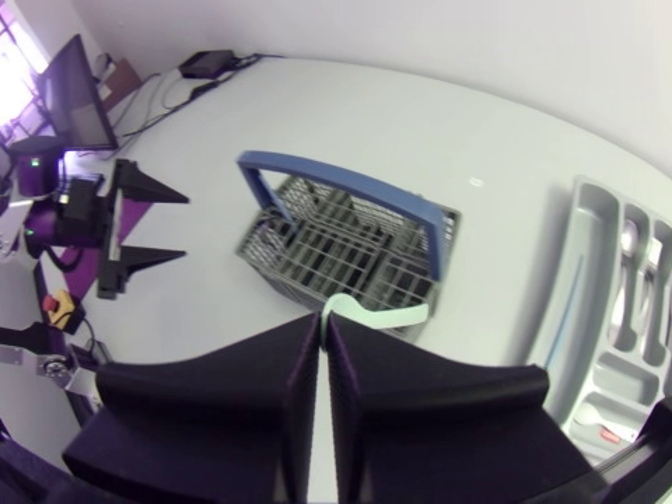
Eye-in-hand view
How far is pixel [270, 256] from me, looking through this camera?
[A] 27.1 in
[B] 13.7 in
B

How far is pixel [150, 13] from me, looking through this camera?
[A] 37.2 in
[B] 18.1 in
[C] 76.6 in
A

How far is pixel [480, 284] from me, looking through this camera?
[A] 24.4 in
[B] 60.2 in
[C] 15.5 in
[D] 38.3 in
C

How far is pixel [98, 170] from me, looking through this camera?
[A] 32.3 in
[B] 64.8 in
A

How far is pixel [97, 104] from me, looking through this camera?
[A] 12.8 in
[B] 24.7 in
B

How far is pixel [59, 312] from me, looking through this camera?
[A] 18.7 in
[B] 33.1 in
A

